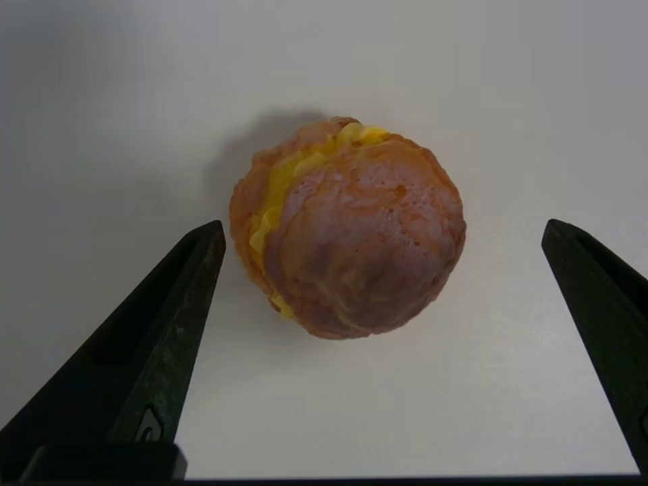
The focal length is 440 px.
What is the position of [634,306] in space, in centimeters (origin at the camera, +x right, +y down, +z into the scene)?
(6.3, 1.3, 8.4)

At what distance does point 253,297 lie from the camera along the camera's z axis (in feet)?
0.603

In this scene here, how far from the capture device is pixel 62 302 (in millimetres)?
186

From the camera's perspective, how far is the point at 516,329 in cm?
18.4

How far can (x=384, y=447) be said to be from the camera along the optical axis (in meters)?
0.189

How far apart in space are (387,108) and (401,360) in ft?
0.350

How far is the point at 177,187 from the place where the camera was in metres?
0.182

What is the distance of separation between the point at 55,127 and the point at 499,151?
0.604 feet

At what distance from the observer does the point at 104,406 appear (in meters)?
0.068

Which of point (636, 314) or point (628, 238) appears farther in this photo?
point (628, 238)

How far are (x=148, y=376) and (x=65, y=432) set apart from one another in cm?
1.4

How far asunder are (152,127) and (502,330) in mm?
170

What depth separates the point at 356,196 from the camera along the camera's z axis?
0.371 ft

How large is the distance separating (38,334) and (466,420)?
0.609 feet

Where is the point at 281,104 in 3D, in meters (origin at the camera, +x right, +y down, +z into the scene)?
(-0.017, -0.057, 0.180)

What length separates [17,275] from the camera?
7.30 inches

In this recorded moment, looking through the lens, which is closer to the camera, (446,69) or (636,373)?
(636,373)

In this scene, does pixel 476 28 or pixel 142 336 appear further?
pixel 476 28

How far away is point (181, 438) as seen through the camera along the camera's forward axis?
194 mm

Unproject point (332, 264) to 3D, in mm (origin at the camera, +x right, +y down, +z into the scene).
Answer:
(2, 6, 116)

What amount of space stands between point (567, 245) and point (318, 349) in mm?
111
